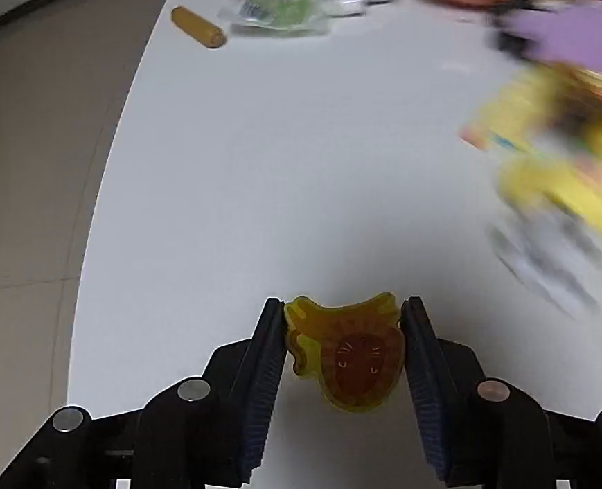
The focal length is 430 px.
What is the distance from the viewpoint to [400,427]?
164 millimetres

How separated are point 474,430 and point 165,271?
186 mm

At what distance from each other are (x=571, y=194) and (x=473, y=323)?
0.244ft

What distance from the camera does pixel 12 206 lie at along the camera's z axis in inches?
49.95

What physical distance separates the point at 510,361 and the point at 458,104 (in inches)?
6.50

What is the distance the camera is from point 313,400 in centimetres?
17.6

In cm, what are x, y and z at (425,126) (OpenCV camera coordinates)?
(7.5, -7.2, 24.5)

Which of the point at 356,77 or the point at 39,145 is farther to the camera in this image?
the point at 39,145

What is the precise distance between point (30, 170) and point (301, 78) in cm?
147.3

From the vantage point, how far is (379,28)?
306 millimetres

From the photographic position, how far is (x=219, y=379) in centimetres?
8.7

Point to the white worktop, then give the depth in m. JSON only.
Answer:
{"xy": [274, 148], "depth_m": 0.254}

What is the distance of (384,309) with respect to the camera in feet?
0.386

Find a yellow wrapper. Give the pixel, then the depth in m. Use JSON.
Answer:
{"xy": [348, 354], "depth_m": 0.112}

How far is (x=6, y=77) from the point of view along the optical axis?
1.825 metres

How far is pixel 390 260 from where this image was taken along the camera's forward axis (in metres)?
0.204

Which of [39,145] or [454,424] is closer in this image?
[454,424]

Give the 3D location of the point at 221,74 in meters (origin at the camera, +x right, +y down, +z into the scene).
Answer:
(-0.063, -0.128, 0.304)
